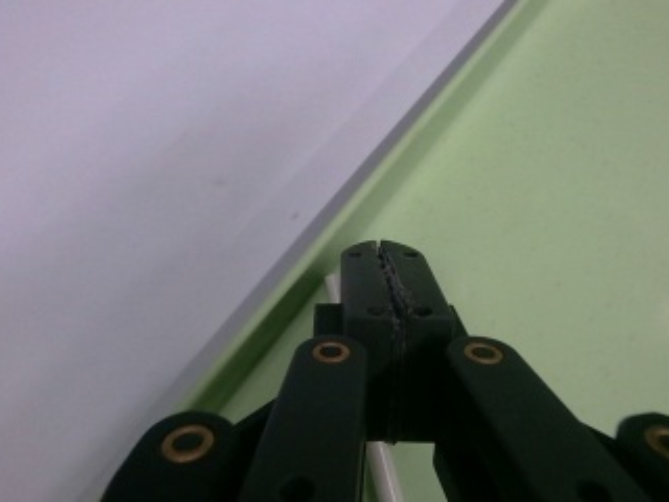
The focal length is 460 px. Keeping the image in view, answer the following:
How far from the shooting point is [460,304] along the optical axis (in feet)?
0.40

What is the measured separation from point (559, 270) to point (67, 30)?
167 millimetres

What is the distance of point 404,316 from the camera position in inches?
2.86

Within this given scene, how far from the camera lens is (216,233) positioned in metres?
0.12

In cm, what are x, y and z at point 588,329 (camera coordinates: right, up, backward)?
(7.0, -2.2, -12.3)

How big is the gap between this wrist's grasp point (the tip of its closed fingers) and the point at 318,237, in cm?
1.9

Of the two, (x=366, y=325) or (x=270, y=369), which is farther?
(x=270, y=369)

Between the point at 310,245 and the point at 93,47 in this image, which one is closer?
the point at 310,245

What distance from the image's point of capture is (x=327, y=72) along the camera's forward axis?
149mm

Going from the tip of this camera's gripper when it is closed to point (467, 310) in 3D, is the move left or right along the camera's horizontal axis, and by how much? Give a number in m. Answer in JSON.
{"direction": "right", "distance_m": 0.025}

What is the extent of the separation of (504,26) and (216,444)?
157mm

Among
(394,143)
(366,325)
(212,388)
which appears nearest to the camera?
(366,325)

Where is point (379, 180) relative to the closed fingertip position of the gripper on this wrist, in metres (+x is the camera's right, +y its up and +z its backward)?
(0.002, 0.027, -0.014)

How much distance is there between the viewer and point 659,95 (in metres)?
0.16

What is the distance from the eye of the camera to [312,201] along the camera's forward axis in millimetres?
131

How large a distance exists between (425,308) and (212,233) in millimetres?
72

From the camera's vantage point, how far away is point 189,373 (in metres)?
0.11

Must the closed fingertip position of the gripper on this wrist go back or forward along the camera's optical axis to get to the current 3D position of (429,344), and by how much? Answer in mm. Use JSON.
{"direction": "back", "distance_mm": 41}

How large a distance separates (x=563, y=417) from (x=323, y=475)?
30 mm

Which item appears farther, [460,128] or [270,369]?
[460,128]

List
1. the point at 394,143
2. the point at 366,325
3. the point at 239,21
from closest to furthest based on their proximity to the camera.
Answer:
the point at 366,325
the point at 394,143
the point at 239,21

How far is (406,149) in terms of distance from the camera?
13.2cm

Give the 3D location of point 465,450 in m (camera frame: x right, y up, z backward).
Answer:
(0.018, -0.028, -0.064)

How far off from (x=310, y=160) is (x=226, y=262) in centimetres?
4.0

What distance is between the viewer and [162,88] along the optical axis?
14.0 cm

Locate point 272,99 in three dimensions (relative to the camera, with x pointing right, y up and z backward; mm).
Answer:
(-19, 48, -143)
